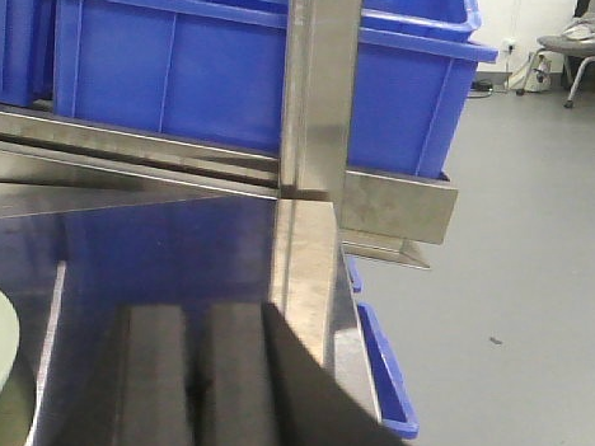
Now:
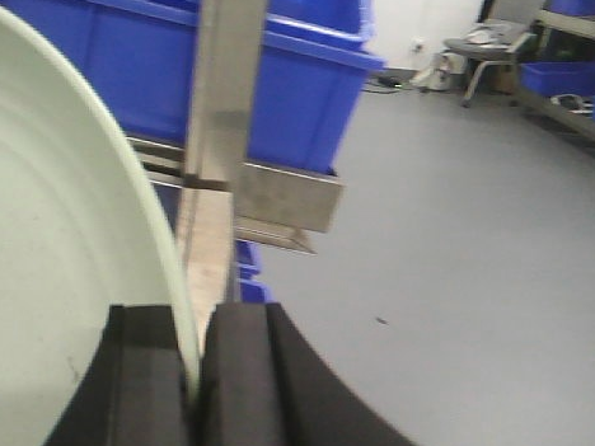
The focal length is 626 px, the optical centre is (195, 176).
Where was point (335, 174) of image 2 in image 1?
[446, 179]
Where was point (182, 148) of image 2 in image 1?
[276, 157]
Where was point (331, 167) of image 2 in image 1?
[442, 171]
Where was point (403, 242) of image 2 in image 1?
[511, 254]
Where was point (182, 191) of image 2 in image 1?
[279, 202]
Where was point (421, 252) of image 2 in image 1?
[533, 265]
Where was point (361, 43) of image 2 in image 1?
[467, 33]
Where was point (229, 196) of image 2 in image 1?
[331, 206]
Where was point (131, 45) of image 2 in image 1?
[217, 53]
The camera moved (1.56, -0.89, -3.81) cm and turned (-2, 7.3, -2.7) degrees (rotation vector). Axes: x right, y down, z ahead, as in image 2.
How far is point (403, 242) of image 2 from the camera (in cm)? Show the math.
Same point in image 1: (511, 254)
Lens distortion: small
With the camera's turn undone = (511, 254) rotated by (2, -7.3, 2.7) degrees = (412, 240)
Disparity in x = 412 - 403 = 9 px, too small to triangulate
Depth ≈ 234.2 cm
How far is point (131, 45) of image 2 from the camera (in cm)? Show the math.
Same point in image 1: (217, 53)
Lens distortion: small
With the camera's turn undone = (217, 53) rotated by (2, -7.3, 2.7) degrees = (143, 29)
Disparity in y = 29 - 45 = -16 px
Pixels from centre = 29 - 176 = -147 px
Depth = (focal length · move down - pixels from centre · move ahead) / disparity = (626 · (-0.89) - (-147) · (-3.81)) / (-16) = (-557.14 - 560.07) / (-16) = -1117.21 / (-16) = 69.8 cm
